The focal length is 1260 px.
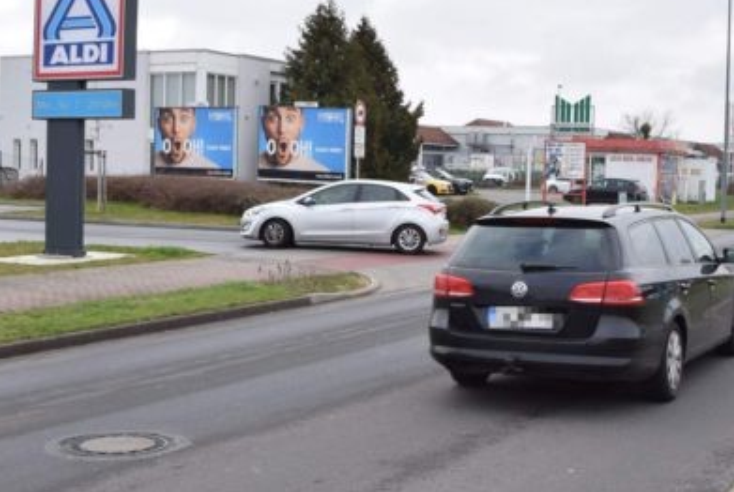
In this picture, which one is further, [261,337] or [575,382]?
[261,337]

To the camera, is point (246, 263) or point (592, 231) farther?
point (246, 263)

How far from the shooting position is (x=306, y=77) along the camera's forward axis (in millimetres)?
64177

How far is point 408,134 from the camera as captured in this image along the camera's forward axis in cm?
6208

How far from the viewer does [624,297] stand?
9.34 metres

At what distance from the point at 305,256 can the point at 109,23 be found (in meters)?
6.11

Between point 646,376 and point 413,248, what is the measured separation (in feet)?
56.4

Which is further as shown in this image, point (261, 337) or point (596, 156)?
point (596, 156)

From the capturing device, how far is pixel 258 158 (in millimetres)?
54762

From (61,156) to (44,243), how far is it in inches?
116

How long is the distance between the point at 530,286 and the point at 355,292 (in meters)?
9.00

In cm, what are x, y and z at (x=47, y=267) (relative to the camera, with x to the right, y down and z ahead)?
(-498, 34, 1961)

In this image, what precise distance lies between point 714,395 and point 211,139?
4426cm

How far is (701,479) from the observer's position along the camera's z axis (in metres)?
7.44

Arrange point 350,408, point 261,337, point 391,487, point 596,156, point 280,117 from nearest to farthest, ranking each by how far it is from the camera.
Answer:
point 391,487, point 350,408, point 261,337, point 280,117, point 596,156

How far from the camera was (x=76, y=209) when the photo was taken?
21.4 metres

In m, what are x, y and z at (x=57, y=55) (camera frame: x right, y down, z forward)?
(-5.48, -3.37, 22.18)

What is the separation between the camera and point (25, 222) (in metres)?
36.3

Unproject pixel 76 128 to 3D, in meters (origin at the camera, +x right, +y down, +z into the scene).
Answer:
(-5.13, -2.07, 22.13)

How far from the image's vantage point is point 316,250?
87.6ft

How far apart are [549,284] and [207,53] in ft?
167

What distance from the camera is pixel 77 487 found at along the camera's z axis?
7016mm

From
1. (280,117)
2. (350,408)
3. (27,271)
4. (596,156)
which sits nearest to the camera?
(350,408)
